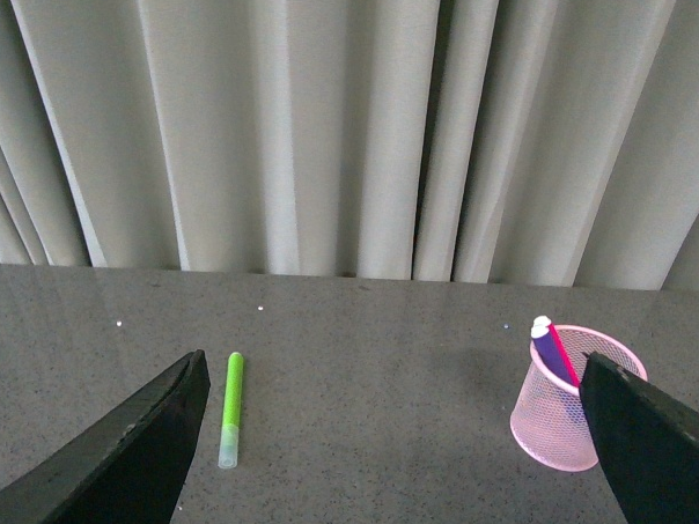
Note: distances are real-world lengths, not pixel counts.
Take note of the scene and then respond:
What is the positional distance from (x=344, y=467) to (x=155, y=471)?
34.5cm

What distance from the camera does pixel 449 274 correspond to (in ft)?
2.213

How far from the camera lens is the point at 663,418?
7.6 cm

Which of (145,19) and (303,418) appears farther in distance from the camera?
(145,19)

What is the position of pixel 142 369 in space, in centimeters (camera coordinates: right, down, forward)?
(-21.7, 11.3, 48.0)

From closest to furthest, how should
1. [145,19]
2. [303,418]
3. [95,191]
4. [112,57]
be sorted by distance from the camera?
1. [303,418]
2. [145,19]
3. [112,57]
4. [95,191]

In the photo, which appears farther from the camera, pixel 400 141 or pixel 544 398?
pixel 400 141

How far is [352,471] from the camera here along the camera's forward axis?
38.7 centimetres

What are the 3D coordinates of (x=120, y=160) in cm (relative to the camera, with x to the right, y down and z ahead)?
(-29.2, -13.0, 58.9)

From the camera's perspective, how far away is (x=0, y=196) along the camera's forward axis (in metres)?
0.599

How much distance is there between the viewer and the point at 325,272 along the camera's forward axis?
672 millimetres

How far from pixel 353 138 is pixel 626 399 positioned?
538 mm

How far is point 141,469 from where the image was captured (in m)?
0.073

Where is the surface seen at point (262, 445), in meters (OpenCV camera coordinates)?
(-0.078, 0.163, 0.404)

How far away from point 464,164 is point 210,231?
0.348 meters

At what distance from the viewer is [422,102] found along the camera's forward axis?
53.3cm

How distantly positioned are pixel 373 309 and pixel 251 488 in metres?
0.284

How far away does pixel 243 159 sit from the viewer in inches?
23.91

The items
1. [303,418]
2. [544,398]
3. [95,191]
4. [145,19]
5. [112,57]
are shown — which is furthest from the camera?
[95,191]

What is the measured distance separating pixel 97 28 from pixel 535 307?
2.066 ft

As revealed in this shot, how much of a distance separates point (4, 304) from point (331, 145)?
0.455 meters

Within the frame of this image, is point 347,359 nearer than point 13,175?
Yes

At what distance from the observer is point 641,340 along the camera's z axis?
0.572 meters
